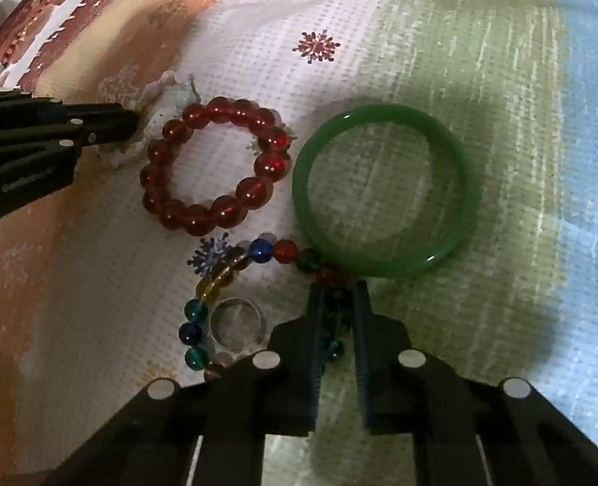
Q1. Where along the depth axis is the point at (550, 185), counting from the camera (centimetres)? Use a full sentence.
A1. In this image, the depth of the point at (550, 185) is roughly 11.1 centimetres.

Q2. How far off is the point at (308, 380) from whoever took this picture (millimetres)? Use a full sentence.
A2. Relative to the camera, the point at (308, 380) sits at a depth of 79 millimetres.

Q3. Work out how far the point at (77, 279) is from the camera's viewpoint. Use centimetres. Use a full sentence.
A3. The camera sees the point at (77, 279) at a depth of 14.6 centimetres.

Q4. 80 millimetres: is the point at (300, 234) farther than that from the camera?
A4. Yes

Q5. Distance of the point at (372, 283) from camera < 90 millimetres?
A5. No

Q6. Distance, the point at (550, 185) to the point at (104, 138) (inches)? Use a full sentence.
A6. Between the point at (550, 185) and the point at (104, 138), the distance is 8.5 inches.

